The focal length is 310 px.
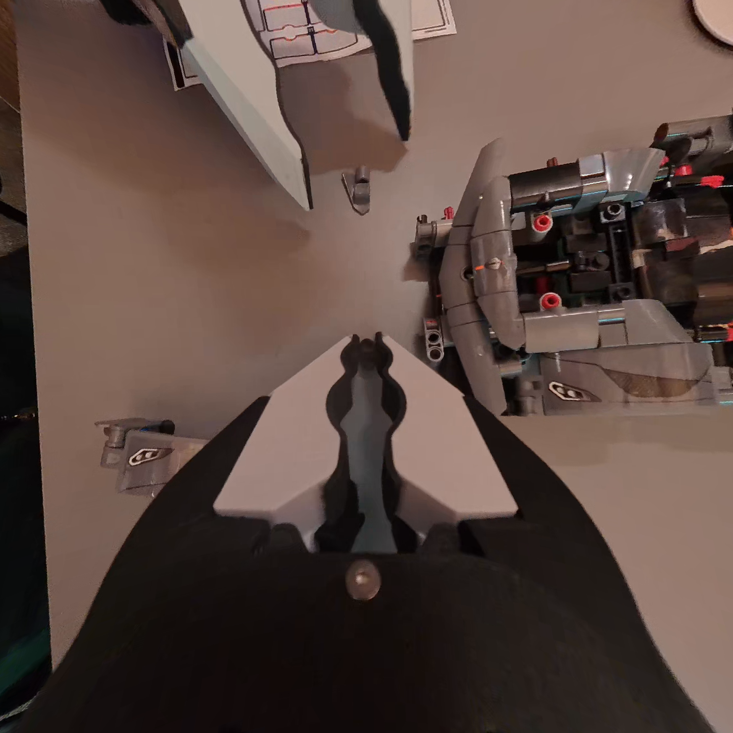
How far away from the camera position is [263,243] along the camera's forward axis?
16.2 centimetres

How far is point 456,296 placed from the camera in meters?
0.128

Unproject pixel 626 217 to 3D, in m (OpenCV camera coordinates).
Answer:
(0.104, -0.060, 0.123)

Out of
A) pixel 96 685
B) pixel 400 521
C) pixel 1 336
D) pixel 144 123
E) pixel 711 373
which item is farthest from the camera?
pixel 1 336

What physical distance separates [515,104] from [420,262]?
0.104 m

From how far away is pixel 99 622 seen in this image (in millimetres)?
48

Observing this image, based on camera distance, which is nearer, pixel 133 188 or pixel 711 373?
pixel 711 373

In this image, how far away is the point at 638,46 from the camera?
0.169 meters

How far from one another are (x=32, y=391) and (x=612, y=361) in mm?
351

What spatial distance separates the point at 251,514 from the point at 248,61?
0.460 feet

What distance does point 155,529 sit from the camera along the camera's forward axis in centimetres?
6.0

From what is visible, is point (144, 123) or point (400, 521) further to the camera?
point (144, 123)

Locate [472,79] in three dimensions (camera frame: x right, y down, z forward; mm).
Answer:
(58, -158, 169)

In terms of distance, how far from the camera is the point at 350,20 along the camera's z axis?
0.452 ft

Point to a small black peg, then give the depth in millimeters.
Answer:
(366,347), 155 millimeters

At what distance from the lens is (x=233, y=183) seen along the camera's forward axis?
165 millimetres

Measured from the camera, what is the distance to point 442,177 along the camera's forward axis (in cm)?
16.4

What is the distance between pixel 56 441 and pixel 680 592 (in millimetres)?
304
